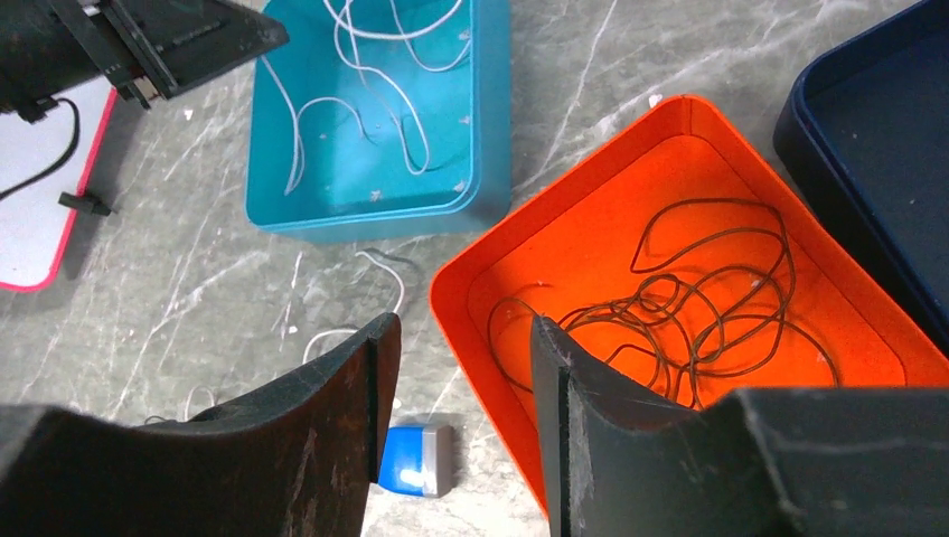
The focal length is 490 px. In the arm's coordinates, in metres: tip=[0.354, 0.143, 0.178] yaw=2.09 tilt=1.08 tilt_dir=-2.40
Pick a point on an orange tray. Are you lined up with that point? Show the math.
Orange tray: at (552, 257)
Spot straight below the gripper: (578, 338)
Offset right in the picture ≈ -0.014 m
Offset up in the picture ≈ 0.052 m
Picture right, in the arm's axes = (cos(yaw), sin(yaw)) = (cos(2.09), sin(2.09)) = (-0.496, 0.868)
Picture up, in the arm's axes = (-sin(yaw), cos(yaw)) = (-0.868, -0.496)
Move = offset right · picture right + offset up · picture up = -0.014 · (-0.496, 0.868) + 0.052 · (-0.868, -0.496) = (-0.038, -0.038) m
Target = tip + move = (0.354, 0.143) + (-0.038, -0.038) = (0.316, 0.105) m
Distance to move = √((-0.038)² + (-0.038)²) = 0.054 m
Lined up (within 0.02 m)? 0.054 ≥ 0.02, so no
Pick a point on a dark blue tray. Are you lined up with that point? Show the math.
Dark blue tray: at (861, 133)
Spot straight below the gripper: (578, 338)
Offset right in the picture ≈ 0.157 m
Offset up in the picture ≈ 0.107 m
Picture right, in the arm's axes = (cos(yaw), sin(yaw)) = (cos(2.09), sin(2.09)) = (-0.496, 0.868)
Picture up, in the arm's axes = (-sin(yaw), cos(yaw)) = (-0.868, -0.496)
Move = offset right · picture right + offset up · picture up = 0.157 · (-0.496, 0.868) + 0.107 · (-0.868, -0.496) = (-0.171, 0.083) m
Target = tip + move = (0.354, 0.143) + (-0.171, 0.083) = (0.183, 0.226) m
Distance to move = √((-0.171)² + 0.083²) = 0.190 m
Lined up (within 0.02 m)? 0.190 ≥ 0.02, so no
